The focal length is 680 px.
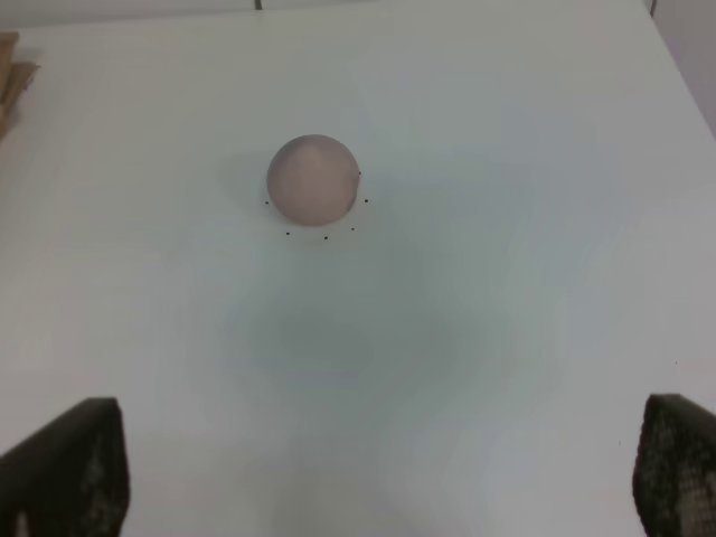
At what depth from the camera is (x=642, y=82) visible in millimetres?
601

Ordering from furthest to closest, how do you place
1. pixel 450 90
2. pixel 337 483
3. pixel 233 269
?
pixel 450 90, pixel 233 269, pixel 337 483

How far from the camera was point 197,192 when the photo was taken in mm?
533

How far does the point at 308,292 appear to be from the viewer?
0.465 metres

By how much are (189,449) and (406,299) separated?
167mm

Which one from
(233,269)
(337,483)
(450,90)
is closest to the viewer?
(337,483)

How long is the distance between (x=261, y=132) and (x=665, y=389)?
36.6cm

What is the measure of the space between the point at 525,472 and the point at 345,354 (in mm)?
128

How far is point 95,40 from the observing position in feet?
2.223

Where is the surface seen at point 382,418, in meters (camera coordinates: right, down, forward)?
(0.013, 0.088, 0.402)

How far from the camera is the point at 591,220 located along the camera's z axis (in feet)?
1.634

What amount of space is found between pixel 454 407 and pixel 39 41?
0.554 metres

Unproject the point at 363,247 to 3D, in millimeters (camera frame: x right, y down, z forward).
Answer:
(2, -16, 490)

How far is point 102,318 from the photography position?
457 mm

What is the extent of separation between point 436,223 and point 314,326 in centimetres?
12.5

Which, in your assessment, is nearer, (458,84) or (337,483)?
(337,483)

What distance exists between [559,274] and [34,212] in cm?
39.2

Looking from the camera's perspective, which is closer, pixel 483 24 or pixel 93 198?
pixel 93 198

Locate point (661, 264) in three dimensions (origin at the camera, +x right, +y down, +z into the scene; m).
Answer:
(0.206, -0.003, 0.470)

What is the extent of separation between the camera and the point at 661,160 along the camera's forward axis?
0.537 m

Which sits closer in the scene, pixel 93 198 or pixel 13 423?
pixel 13 423

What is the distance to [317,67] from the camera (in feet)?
2.087

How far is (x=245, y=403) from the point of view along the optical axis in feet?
1.352
